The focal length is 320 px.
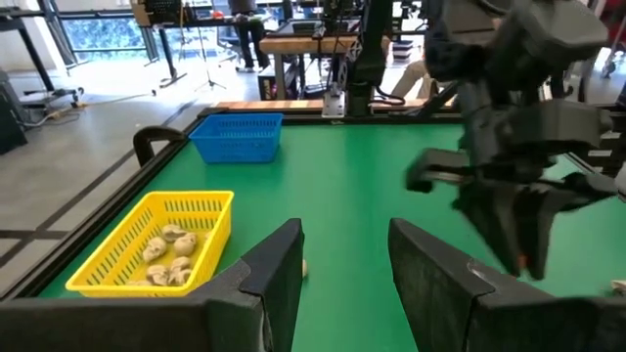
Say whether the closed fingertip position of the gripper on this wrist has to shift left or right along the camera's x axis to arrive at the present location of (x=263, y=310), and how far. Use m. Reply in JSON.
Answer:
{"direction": "left", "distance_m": 0.020}

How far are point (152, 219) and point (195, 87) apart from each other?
3706 millimetres

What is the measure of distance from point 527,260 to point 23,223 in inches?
91.81

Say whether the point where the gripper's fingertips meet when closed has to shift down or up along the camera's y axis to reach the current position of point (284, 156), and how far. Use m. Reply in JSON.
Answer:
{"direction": "up", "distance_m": 0.060}

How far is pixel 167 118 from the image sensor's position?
2.98 metres

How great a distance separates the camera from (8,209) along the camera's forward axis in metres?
1.85

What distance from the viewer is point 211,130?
0.63m

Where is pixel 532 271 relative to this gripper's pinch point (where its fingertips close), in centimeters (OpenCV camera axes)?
(17.5, 6.0, 15.9)

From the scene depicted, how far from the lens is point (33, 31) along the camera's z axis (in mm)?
3435

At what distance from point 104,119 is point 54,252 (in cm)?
323.9

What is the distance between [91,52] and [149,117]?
1.96 m

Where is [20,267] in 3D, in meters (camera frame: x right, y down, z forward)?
(-1.380, 0.413, 1.463)

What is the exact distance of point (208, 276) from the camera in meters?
0.33

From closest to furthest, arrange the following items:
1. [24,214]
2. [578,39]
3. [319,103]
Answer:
[578,39] < [319,103] < [24,214]

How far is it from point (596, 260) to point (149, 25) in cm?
402.1

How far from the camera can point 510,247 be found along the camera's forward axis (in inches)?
10.64

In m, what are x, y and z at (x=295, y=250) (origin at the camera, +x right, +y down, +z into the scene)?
(-0.006, 0.020, 0.087)

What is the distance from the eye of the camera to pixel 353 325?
0.30 meters

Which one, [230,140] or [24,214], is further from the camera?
[24,214]

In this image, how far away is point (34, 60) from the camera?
3192 millimetres

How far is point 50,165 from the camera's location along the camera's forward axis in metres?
2.29

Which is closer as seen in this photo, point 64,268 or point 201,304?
point 201,304

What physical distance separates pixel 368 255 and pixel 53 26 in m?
4.88

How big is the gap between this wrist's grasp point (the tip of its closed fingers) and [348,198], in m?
0.36

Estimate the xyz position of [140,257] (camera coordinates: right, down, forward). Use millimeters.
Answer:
(-200, 90, 359)

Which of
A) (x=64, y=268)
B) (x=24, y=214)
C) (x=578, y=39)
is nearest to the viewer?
(x=578, y=39)

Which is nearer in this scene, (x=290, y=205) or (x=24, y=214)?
(x=290, y=205)
